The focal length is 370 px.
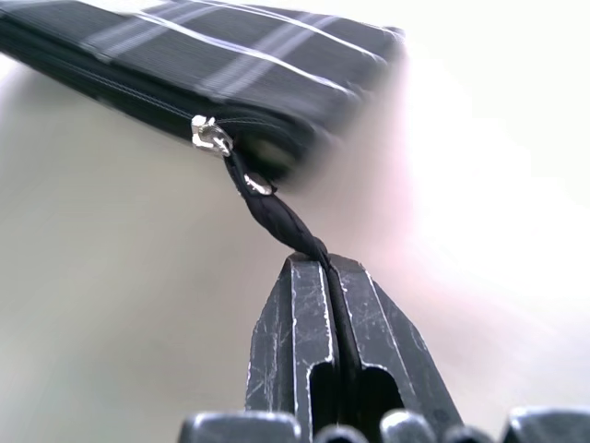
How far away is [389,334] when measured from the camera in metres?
0.063

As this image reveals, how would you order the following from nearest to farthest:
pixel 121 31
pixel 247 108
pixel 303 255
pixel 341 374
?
pixel 341 374 → pixel 303 255 → pixel 247 108 → pixel 121 31

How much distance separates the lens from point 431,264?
0.125 metres

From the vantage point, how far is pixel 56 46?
142 millimetres

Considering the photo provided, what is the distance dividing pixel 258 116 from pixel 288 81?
27 millimetres

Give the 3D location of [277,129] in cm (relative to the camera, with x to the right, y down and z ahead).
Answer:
(-0.4, -2.7, 10.8)

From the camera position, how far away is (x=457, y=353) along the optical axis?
0.369ft

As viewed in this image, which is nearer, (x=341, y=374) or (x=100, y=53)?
(x=341, y=374)

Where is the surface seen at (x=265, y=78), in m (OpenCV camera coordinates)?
(-0.009, -0.050, 0.128)

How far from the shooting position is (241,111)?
113 millimetres

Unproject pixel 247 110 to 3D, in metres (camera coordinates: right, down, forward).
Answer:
(-0.013, -0.034, 0.113)

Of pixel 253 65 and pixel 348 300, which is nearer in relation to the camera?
pixel 348 300

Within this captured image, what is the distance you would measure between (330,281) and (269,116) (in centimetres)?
5.8

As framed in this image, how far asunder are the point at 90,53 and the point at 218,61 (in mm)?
49

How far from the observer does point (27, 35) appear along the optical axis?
0.482 feet

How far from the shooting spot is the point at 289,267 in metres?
0.078

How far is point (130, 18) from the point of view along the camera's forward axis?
155 millimetres

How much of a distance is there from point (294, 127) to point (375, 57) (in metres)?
0.075

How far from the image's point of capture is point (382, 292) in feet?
0.233

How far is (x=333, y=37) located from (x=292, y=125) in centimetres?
7.4

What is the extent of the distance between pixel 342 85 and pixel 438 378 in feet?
0.347

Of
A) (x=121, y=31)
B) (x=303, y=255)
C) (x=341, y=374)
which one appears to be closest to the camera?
(x=341, y=374)
